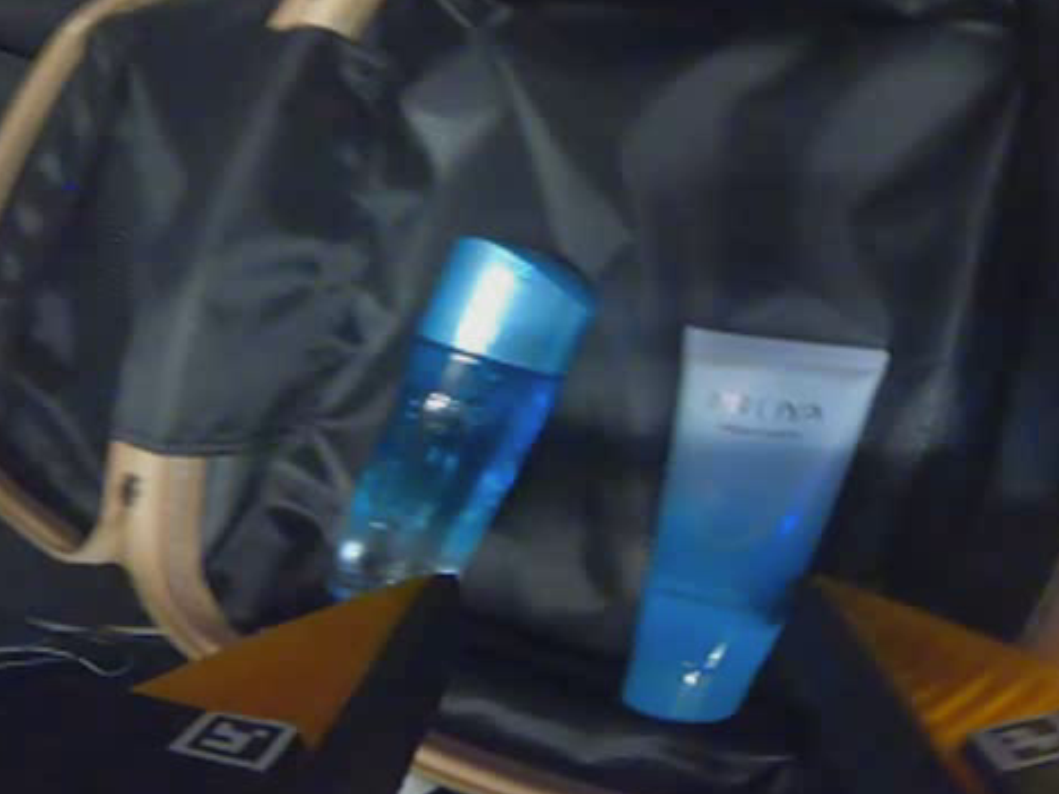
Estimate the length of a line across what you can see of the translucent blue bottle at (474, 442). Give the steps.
True size ≈ 4.0 cm
Edge pixels: (392, 409), (522, 462)
Size in the image = √((522 − 392)² + (462 − 409)²) = 140 px
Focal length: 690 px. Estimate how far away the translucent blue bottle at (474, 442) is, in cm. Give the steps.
Distance = focal length × true size ÷ size in the image = 690 × 4.0 ÷ 140 = 19.7 cm
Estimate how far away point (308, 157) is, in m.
0.18
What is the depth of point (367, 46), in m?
0.18
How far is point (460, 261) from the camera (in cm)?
18.4
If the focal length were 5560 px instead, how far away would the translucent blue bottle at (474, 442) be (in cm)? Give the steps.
Distance = focal length × true size ÷ size in the image = 5560 × 4.0 ÷ 140 = 158.9 cm
